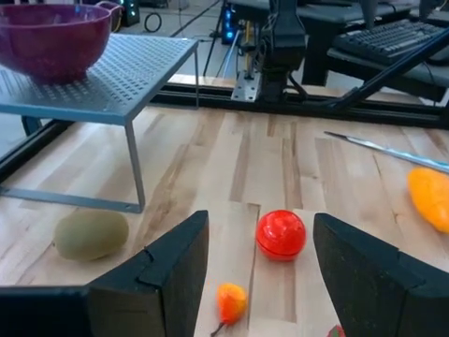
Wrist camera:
**Question:** Splitting the image down the middle, would the left piece hold less or more of the brown kiwi than the right piece?
**Answer:** more

**Question:** To grab the red ball from the side while staying clear of the brown kiwi, approach from its right or left side, camera's view?
**Answer:** right

